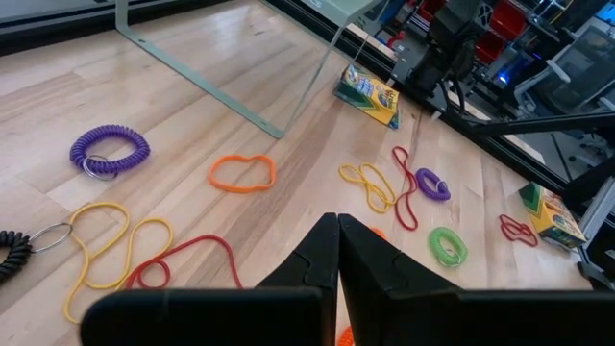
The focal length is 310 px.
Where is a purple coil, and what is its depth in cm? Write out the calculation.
Position in the image: (440, 195)
Edges: (416, 172), (447, 199)
Span in the image = sqrt((447 - 416)**2 + (199 - 172)**2) = 41 px
Actual span ~ 5.6 cm
Depth = focal length * actual span / span in the image = 310 * 5.6 / 41 = 42.3 cm
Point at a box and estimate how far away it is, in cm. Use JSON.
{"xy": [555, 226], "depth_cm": 47.7}
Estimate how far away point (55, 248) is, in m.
0.195
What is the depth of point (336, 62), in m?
0.555
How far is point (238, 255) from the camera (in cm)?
24.7
